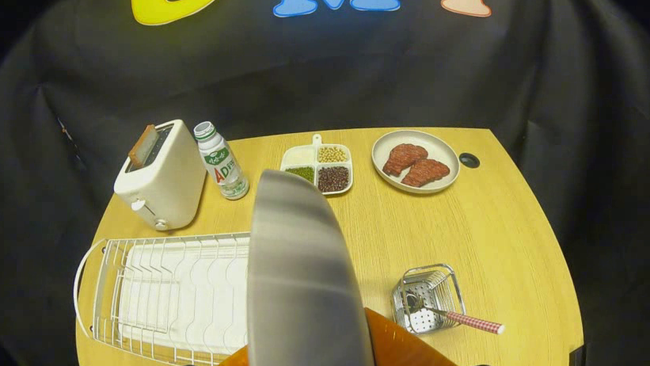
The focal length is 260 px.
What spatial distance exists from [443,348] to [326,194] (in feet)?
1.28

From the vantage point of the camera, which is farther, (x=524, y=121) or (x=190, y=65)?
(x=524, y=121)

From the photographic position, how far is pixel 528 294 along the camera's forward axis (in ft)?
1.05

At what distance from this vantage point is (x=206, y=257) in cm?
42.0

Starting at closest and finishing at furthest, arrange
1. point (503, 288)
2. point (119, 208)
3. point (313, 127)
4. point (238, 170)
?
point (503, 288)
point (238, 170)
point (119, 208)
point (313, 127)

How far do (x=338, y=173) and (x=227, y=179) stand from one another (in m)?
0.23

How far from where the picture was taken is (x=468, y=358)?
10.40 inches

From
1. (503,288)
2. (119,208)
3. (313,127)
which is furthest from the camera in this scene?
(313,127)

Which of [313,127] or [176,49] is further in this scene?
[313,127]

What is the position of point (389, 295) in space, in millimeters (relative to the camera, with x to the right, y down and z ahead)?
(101, 202, 367)

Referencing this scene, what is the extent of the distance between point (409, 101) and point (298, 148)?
1.349ft

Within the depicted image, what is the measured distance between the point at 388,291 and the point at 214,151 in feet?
1.32

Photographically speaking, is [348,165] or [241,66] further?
[241,66]

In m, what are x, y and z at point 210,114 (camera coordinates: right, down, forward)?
(-0.344, -0.245, 0.711)

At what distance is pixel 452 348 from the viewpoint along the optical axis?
0.28m

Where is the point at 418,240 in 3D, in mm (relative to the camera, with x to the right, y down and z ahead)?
(167, 115, 432)

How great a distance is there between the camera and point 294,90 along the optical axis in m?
0.70

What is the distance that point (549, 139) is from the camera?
2.106 ft

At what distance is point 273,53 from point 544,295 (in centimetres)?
87.7

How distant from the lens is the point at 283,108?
74.1 centimetres

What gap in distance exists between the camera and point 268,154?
0.63 m

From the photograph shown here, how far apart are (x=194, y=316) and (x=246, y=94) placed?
2.103 feet

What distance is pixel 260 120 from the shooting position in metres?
0.76
